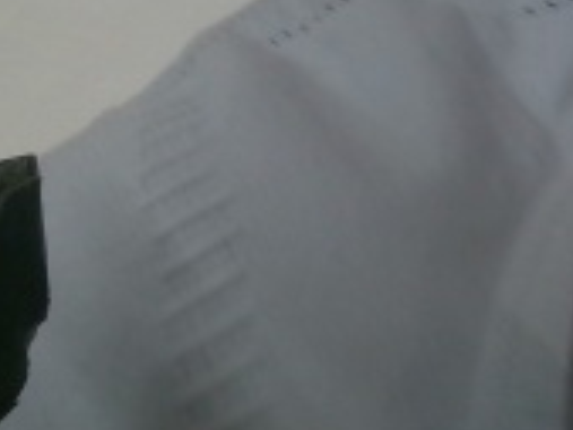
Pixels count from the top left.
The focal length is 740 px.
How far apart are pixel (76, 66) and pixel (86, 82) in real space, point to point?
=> About 0.4 inches
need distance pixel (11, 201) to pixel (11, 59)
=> About 7.7 inches
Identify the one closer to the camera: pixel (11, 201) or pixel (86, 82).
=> Pixel (11, 201)
